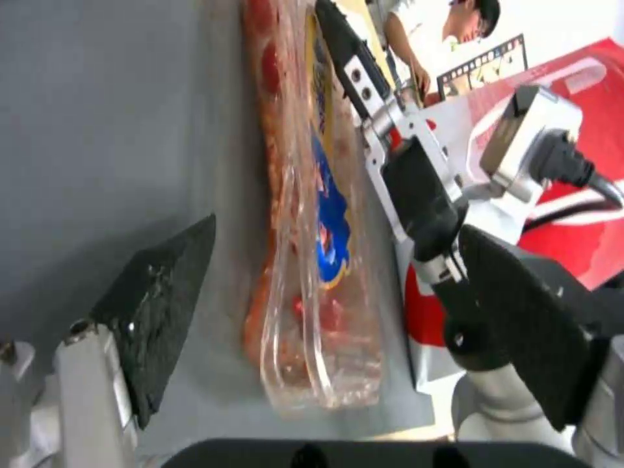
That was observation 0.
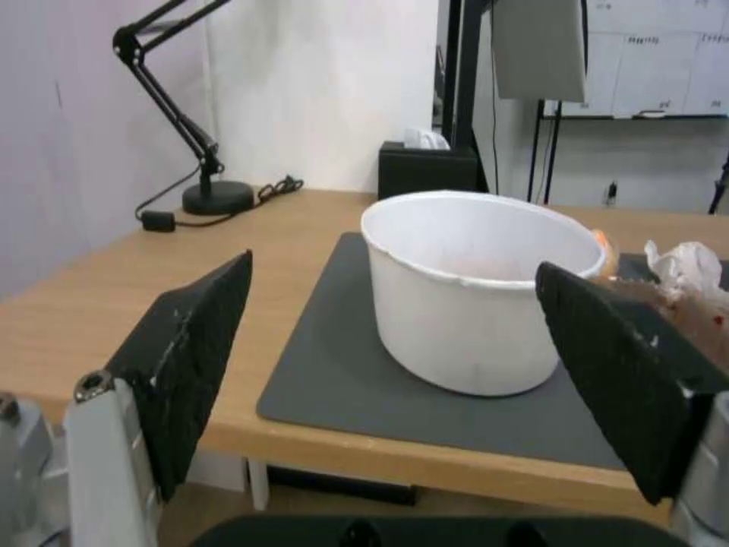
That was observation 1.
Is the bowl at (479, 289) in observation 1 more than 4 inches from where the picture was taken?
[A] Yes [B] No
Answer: [A] Yes
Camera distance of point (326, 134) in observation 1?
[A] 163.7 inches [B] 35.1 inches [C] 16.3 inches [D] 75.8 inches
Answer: [B] 35.1 inches
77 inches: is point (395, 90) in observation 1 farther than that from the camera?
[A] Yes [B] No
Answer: [B] No
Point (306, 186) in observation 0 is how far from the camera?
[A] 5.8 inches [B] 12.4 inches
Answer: [A] 5.8 inches
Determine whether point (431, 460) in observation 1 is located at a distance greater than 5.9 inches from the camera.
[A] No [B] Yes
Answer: [B] Yes
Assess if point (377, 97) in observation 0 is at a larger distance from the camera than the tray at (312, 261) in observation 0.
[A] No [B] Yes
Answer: [B] Yes
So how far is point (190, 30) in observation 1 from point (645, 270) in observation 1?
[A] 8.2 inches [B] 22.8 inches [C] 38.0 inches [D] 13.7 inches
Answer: [C] 38.0 inches
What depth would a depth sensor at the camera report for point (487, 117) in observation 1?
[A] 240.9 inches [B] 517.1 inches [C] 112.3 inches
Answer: [C] 112.3 inches
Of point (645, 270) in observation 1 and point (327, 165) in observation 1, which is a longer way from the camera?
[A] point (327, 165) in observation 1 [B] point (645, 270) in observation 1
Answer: [A] point (327, 165) in observation 1
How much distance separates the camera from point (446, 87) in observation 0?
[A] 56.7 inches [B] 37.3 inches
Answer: [A] 56.7 inches
